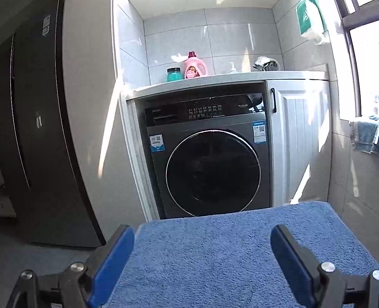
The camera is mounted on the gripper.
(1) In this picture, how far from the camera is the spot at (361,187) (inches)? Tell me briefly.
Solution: About 27 in.
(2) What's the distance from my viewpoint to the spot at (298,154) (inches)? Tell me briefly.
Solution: I'd say 38 in.
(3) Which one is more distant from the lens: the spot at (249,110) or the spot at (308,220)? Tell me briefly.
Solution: That would be the spot at (249,110).
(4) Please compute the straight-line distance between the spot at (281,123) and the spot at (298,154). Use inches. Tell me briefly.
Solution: About 8 in apart.
